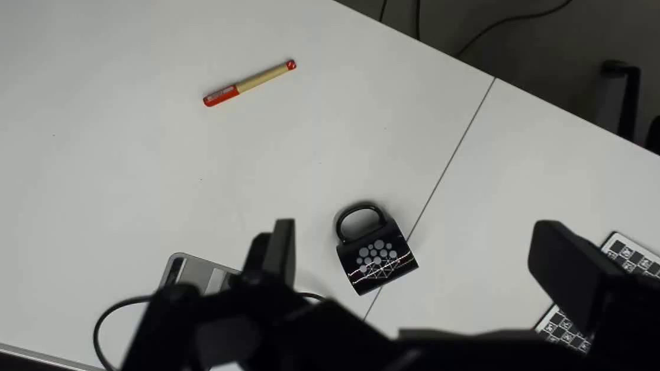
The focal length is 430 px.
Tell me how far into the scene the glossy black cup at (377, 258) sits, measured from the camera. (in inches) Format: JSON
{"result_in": 23.7}

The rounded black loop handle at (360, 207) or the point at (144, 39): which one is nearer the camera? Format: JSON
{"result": "point at (144, 39)"}

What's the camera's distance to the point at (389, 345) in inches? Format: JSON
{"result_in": 3.4}

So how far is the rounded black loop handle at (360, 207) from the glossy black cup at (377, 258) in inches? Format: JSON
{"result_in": 3.7}

